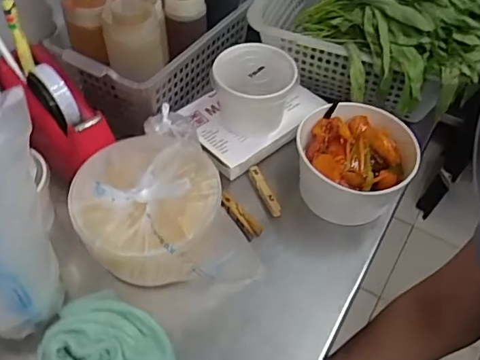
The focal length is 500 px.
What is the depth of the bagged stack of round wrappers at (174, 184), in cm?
53.4
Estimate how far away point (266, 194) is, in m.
0.594
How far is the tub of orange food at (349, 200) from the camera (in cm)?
58.6
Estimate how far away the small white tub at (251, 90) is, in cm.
60.3
